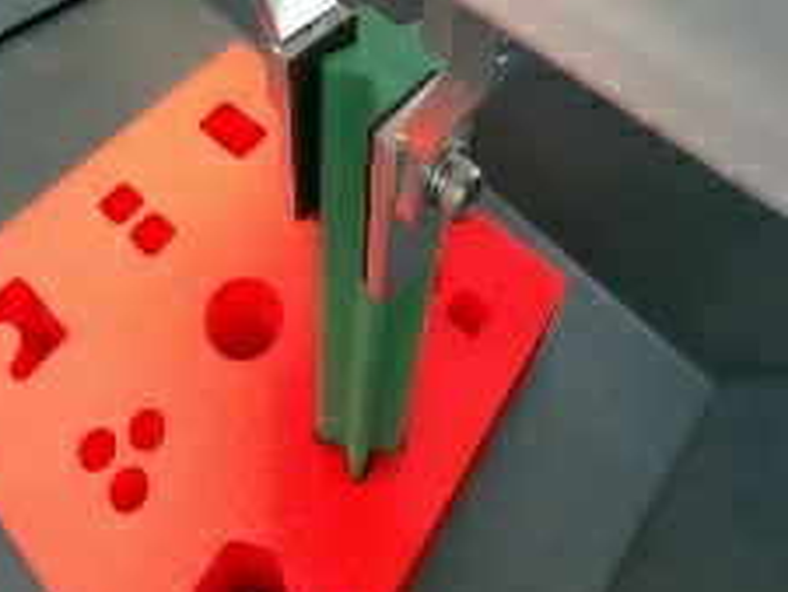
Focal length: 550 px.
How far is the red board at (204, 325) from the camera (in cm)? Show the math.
Real size ≈ 22.8 cm
Endpoints: (76, 168), (408, 575)
Apparent size = sqrt((408 - 76)^2 + (575 - 168)^2) = 525 px
Depth = focal length * real size / apparent size = 550 * 22.8 / 525 = 23.9 cm
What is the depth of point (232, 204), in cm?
28.2
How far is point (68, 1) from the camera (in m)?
0.447
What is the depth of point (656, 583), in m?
0.232
